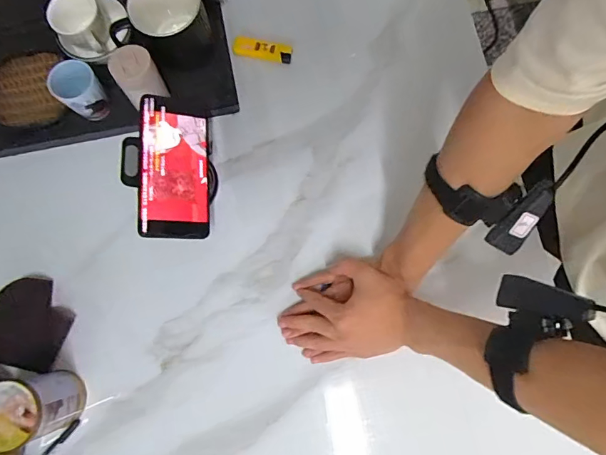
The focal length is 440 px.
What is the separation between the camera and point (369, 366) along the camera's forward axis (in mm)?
536

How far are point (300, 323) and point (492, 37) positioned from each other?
1381mm

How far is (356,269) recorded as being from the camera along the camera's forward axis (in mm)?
497

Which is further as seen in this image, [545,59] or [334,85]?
[334,85]

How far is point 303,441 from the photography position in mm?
524

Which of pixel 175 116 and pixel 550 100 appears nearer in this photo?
pixel 550 100

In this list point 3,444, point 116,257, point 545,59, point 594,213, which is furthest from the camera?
point 116,257

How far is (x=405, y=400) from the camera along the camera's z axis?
20.76 inches

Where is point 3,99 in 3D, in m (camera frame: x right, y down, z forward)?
(-0.397, -0.170, 0.580)

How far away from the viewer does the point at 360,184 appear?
57.7 centimetres

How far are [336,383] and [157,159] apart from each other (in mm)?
338

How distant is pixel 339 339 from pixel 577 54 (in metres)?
0.340

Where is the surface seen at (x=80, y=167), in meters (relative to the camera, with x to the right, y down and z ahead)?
(-0.288, -0.077, 0.566)

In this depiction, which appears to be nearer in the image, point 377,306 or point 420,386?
point 377,306

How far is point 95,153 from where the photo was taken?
580 mm

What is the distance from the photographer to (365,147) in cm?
58.8

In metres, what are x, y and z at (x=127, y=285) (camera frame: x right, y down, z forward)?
(-0.223, 0.074, 0.555)

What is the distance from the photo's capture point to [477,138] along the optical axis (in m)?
0.351

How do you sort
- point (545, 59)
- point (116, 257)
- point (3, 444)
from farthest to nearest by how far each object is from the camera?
point (116, 257) > point (3, 444) > point (545, 59)

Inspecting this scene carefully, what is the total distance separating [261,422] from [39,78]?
53.4 centimetres

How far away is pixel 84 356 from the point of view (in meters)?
0.535

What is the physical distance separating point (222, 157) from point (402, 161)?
239 mm

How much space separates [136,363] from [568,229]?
55.9 centimetres
